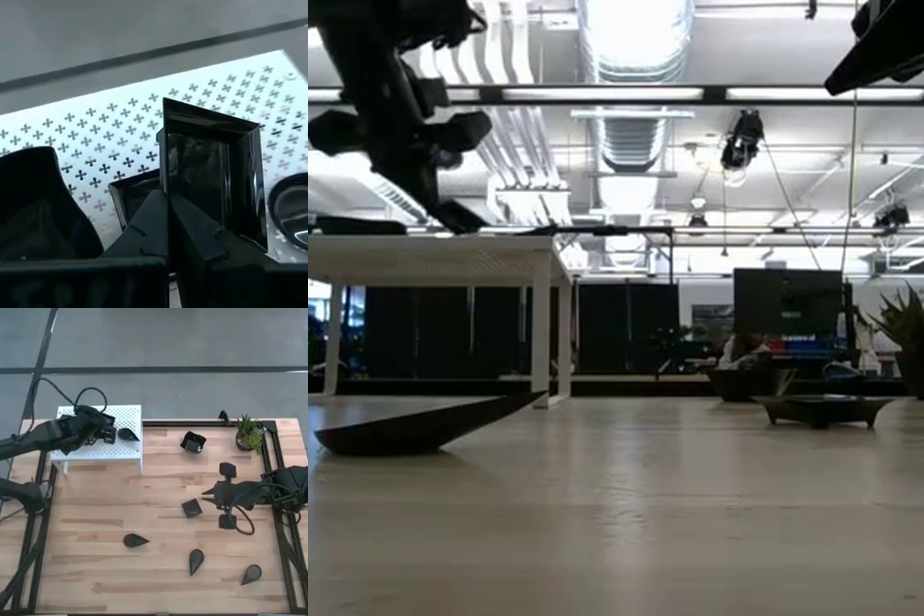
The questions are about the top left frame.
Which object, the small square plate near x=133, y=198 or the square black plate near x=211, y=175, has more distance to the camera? The small square plate.
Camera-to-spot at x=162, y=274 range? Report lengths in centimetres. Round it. ~4 centimetres.
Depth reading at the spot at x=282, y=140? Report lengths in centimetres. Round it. ~19 centimetres.
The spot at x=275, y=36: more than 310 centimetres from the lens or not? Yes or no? No.
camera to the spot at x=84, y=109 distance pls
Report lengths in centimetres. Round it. ~20 centimetres.
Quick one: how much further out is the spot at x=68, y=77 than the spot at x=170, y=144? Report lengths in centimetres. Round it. ~146 centimetres.
